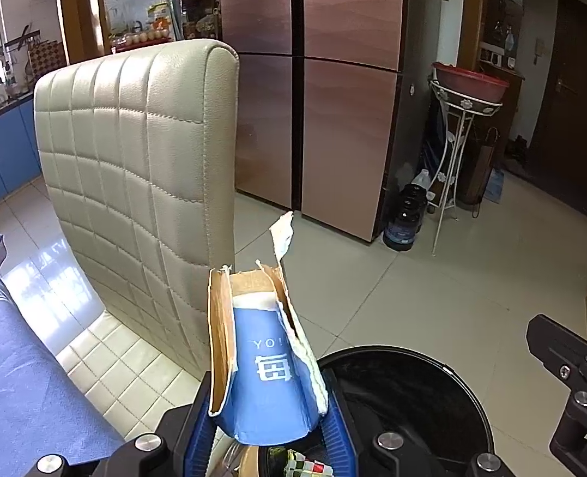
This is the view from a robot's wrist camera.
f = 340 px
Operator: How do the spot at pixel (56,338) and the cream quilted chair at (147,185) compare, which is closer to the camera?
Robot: the cream quilted chair at (147,185)
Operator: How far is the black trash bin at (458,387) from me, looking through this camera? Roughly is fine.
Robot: about 28cm
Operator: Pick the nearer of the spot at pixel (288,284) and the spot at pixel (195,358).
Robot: the spot at pixel (195,358)
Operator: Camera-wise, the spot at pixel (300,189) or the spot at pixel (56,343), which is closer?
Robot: the spot at pixel (56,343)
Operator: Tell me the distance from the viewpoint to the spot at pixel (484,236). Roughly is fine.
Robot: about 170cm
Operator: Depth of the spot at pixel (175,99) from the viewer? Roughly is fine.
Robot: about 23cm
